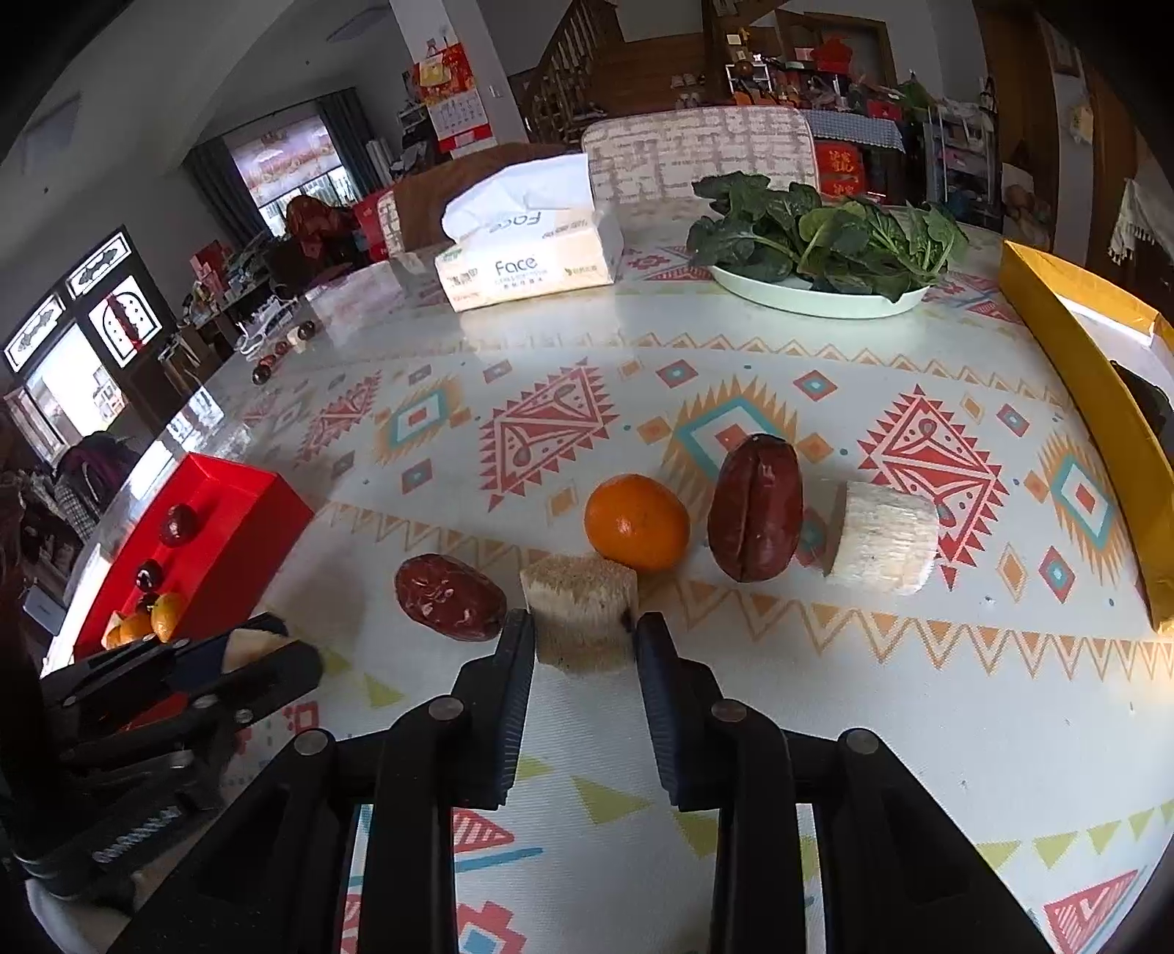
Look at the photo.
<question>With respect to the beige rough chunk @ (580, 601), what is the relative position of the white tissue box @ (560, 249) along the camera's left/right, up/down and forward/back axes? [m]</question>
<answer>0.015 meters left, 0.212 meters up and 0.175 meters forward</answer>
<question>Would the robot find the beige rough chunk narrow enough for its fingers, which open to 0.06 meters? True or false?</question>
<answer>true</answer>
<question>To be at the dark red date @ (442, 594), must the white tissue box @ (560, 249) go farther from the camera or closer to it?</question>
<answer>closer</answer>
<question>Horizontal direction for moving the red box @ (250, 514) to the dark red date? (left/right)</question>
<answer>right</answer>
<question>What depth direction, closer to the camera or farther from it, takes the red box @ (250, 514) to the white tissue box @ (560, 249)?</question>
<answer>farther</answer>
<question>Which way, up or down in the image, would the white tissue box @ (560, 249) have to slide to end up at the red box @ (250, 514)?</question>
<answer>down</answer>
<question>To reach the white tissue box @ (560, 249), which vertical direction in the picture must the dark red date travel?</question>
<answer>up</answer>
